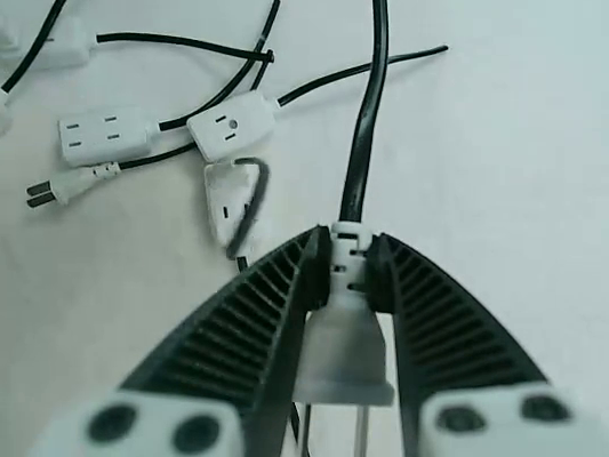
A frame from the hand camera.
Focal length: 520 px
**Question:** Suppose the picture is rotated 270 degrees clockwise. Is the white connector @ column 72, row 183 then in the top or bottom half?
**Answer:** Bottom

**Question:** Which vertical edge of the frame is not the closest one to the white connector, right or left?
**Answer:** Right

